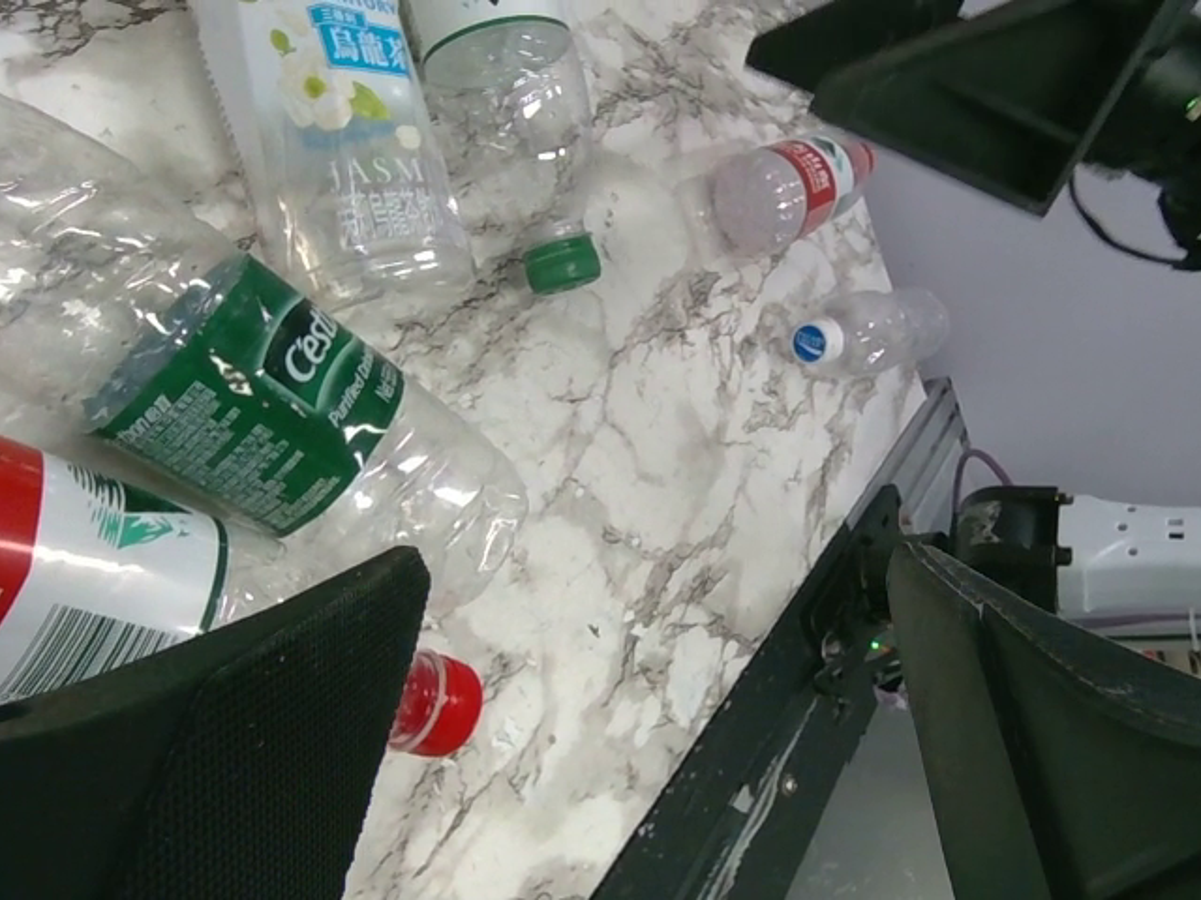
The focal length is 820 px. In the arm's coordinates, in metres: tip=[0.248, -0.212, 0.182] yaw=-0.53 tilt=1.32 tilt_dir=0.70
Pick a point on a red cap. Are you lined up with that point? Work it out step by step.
Red cap: pixel (440, 702)
Spot straight below the gripper: (217, 615)
Gap right in the picture ≈ 0.050 m
Gap up in the picture ≈ -0.026 m
Picture right, in the arm's axes = (cos(yaw), sin(yaw)) = (cos(-0.53), sin(-0.53)) = (0.863, -0.506)
Picture up, in the arm's axes = (-sin(yaw), cos(yaw)) = (0.506, 0.863)
Move = gap right · picture right + gap up · picture up = 0.050 · (0.863, -0.506) + (-0.026) · (0.506, 0.863) = (0.030, -0.048) m
New position = tip + move = (0.248, -0.212) + (0.030, -0.048) = (0.278, -0.260) m
Length of the move = √(0.030² + (-0.048)²) = 0.057 m
Lined up (within 0.02 m)? 0.057 ≥ 0.02, so no
